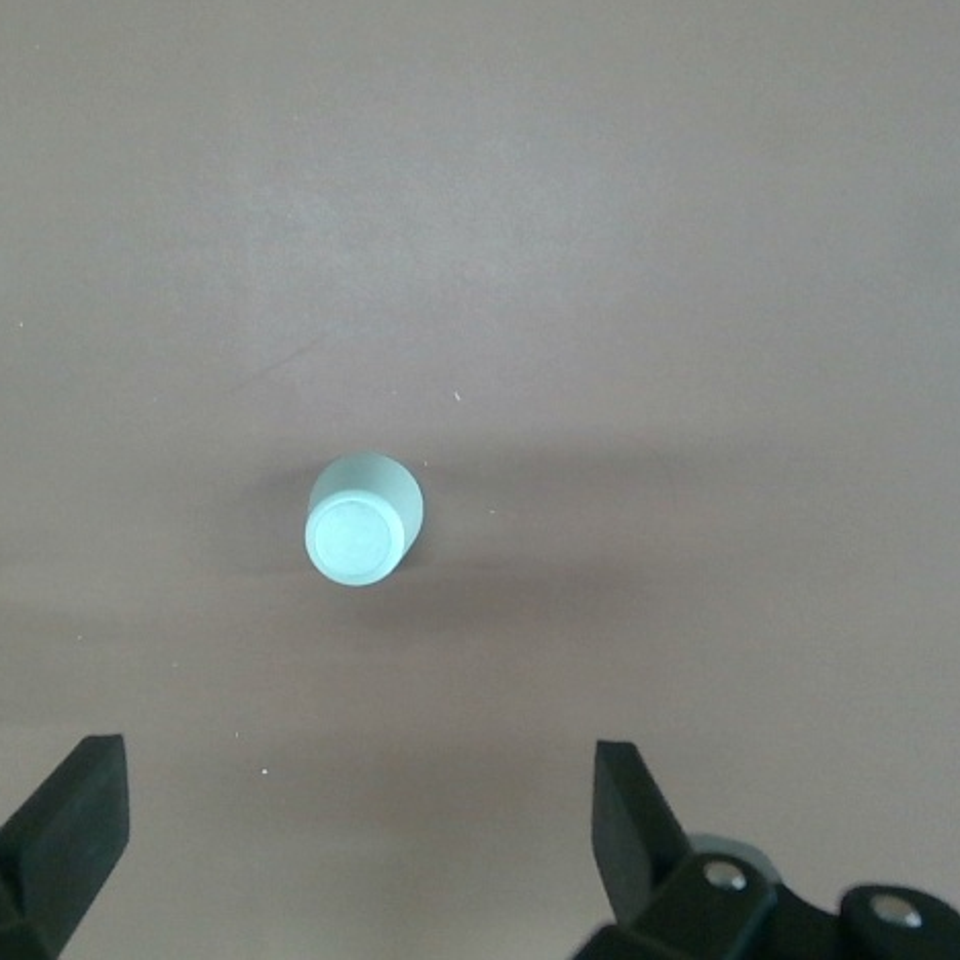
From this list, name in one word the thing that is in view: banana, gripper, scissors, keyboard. Gripper
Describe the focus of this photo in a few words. Slightly soft and grainy
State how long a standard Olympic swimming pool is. A standard Olympic swimming pool is 50 metres long.
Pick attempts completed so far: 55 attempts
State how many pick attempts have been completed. 55 attempts
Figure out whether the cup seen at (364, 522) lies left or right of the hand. Left
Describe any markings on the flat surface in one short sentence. The surface is mostly plain, with a few tiny pale specks and a faint scratch.
